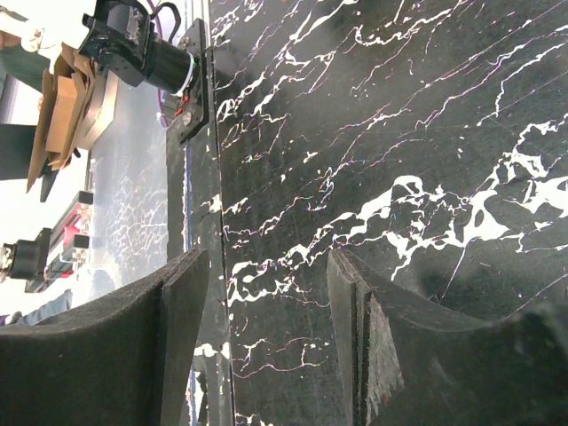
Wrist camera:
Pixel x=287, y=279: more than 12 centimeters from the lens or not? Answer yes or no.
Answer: yes
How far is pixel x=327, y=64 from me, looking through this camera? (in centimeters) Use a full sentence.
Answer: Measured from the camera, pixel x=327, y=64 is 30.4 centimeters away.
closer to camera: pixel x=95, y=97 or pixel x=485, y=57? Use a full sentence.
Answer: Looking at pixel x=95, y=97 and pixel x=485, y=57, the camera sits closer to pixel x=485, y=57.
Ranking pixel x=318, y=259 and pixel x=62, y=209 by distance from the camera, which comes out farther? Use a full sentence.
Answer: In this photo, of pixel x=318, y=259 and pixel x=62, y=209, the more distant one is pixel x=62, y=209.
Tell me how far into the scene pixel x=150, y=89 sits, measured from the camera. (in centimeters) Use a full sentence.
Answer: From the viewpoint of this photo, pixel x=150, y=89 is 64.5 centimeters away.
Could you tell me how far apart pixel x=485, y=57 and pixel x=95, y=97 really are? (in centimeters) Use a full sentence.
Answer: The Euclidean distance from pixel x=485, y=57 to pixel x=95, y=97 measures 81.9 centimeters.
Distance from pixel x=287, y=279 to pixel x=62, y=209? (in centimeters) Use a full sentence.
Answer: From pixel x=62, y=209 to pixel x=287, y=279 it is 103.7 centimeters.
